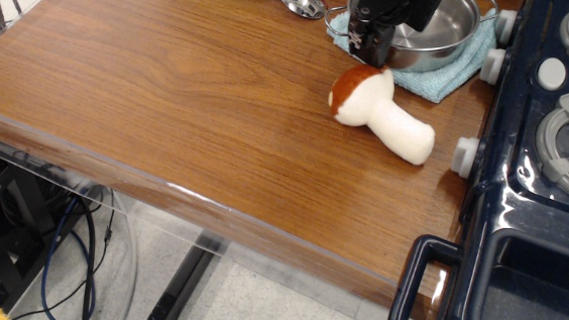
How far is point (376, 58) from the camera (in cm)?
41.4
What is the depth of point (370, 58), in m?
0.42
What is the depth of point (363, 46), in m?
0.43
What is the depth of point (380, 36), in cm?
39.3
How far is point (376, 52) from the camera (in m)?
0.41
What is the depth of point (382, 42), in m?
0.40
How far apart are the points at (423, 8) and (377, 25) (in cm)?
7.0
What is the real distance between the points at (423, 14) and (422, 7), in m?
0.006
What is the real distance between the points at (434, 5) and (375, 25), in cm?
7.1
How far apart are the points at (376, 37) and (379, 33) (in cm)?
0.5
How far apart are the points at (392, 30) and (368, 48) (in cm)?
3.0
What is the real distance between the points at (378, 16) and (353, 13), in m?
0.02
